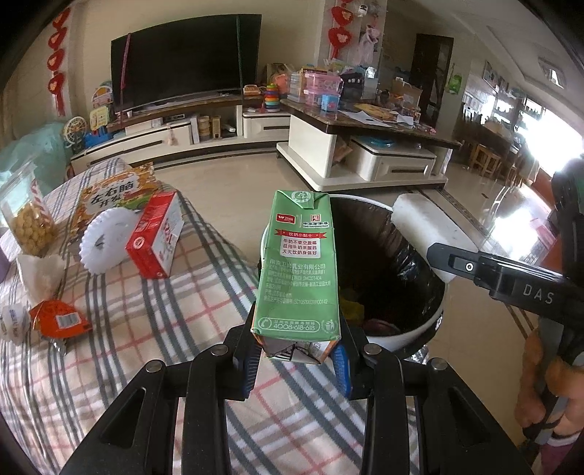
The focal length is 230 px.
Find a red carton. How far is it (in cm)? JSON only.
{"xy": [155, 238], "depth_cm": 17.3}
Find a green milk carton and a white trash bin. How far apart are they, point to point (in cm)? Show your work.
Green milk carton: at (299, 267), depth ≈ 9.5 cm
White trash bin: at (434, 322), depth ≈ 16.7 cm
Difference across the image ≈ 13.5 cm
Depth difference = 16.7 − 9.5 = 7.2 cm
Total distance = √(difference across the image² + depth difference²) = √(13.5² + 7.2²) = 15.3 cm
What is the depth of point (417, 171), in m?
1.303
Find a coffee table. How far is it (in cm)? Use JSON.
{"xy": [365, 146], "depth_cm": 112.0}
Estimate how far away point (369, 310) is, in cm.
30.7
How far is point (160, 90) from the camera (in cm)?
115.0
